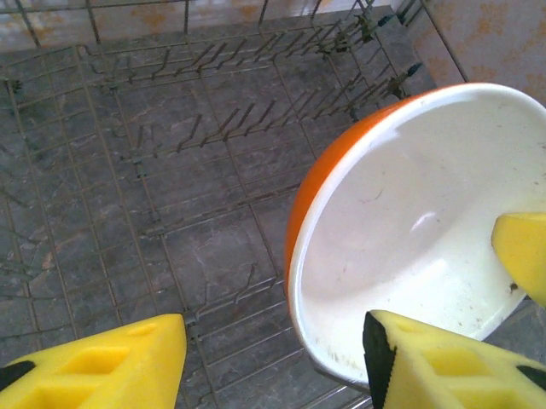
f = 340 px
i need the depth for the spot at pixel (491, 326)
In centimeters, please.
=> 14.6 cm
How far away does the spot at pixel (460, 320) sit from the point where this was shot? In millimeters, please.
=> 150 mm
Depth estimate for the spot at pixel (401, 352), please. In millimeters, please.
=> 68 mm
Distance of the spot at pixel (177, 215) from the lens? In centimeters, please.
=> 41.0 cm
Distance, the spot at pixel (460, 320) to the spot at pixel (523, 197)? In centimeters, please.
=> 6.0 cm
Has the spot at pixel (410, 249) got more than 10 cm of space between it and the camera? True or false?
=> True
